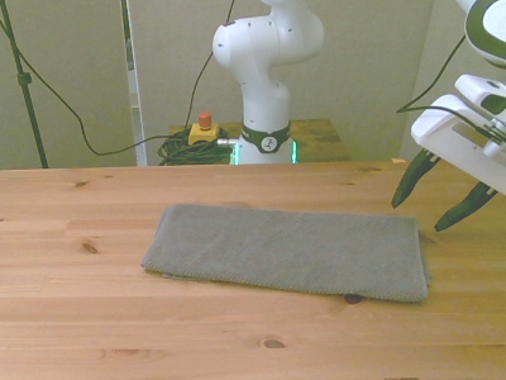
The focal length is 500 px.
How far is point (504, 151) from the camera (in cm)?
67.7
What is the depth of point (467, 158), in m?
0.68
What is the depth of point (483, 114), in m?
0.64
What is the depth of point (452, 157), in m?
0.68
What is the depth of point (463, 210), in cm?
73.7
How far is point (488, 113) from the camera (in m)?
0.63
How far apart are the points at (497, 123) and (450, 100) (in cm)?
6.9
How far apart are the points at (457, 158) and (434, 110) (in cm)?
7.7
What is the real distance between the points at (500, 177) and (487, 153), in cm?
4.7
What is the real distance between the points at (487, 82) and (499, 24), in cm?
7.2
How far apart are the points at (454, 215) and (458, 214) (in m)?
0.005
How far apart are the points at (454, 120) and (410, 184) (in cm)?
10.7
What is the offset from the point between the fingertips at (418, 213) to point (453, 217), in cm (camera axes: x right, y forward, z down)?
4.7, -1.2, 0.5
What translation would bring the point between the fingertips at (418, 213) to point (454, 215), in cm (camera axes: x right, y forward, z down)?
4.8, -1.4, 0.3
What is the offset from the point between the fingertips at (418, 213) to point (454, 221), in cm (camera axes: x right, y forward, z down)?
5.1, -0.9, 1.1
